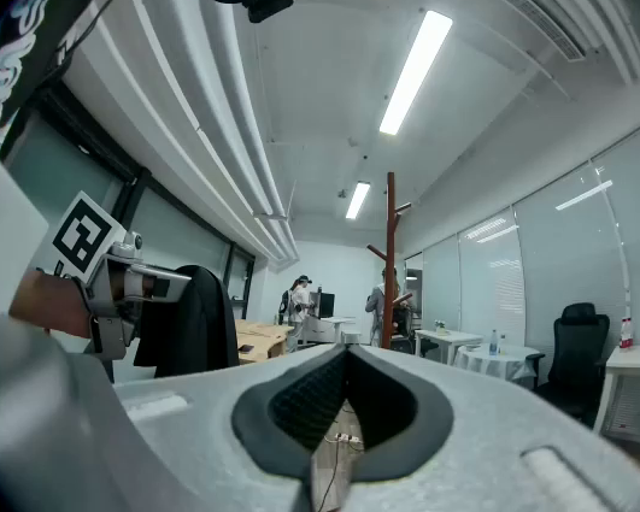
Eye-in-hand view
By what amount is the surface at (326, 253) deeper than the surface at (280, 234) (m)? Digits only. Answer: 1.91
Who's farther from the camera here, the surface at (428, 324) or the surface at (462, 157)? Answer: surface at (428, 324)
I'm checking: the surface at (354, 116) further than 1 metre from the camera? Answer: yes
How far is the surface at (495, 186) from where the picture was taken (m)? Digits only. Answer: 1.76
